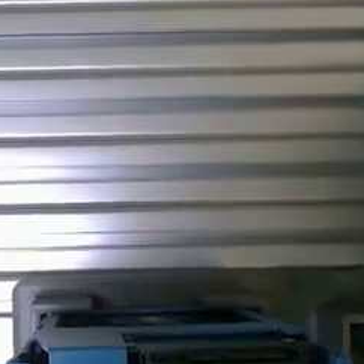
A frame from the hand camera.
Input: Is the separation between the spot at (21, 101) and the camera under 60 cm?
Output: yes
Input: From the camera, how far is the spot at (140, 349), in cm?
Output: I'd estimate 20.0 cm.
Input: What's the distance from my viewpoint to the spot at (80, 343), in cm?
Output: Maybe 19.7 cm.
